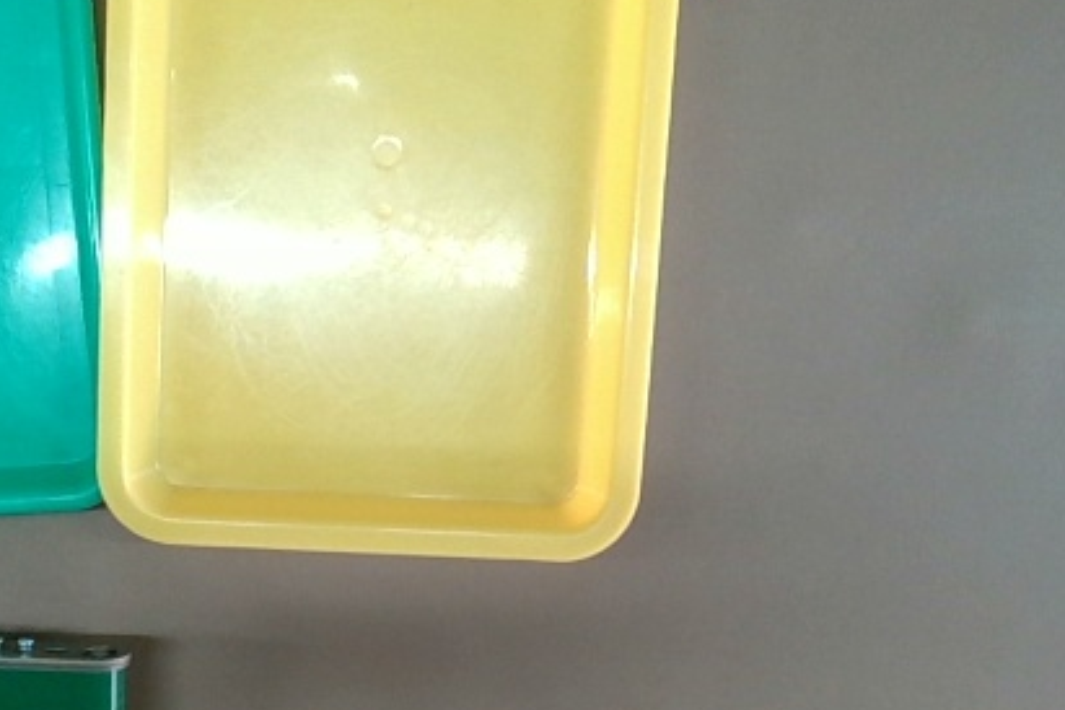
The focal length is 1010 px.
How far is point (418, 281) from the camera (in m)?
0.505
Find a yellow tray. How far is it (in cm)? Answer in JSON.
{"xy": [395, 45], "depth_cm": 49.1}
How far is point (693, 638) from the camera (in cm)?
53.6
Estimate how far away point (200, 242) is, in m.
0.498
